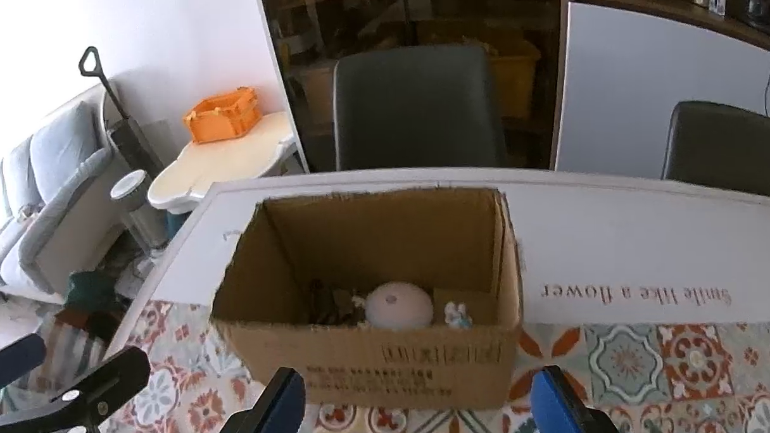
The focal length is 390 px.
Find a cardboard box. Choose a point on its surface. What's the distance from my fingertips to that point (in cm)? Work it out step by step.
Where the fingertips would meet: pixel (421, 380), depth ≈ 12.9 cm
Cardboard box: pixel (442, 240), depth ≈ 38.1 cm
Ahead = object depth − fingertip depth = 38.1 − 12.9 = 25.2 cm
Right of the fingertips ≈ 2.2 cm
Down from the fingertips ≈ -6.8 cm
Straight-line distance = √(ahead² + right² + down²) = √(25.2² + 2.2² + (-6.8)²) = 26.2 cm
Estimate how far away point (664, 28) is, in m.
0.686
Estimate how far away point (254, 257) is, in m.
0.341
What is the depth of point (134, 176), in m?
1.268
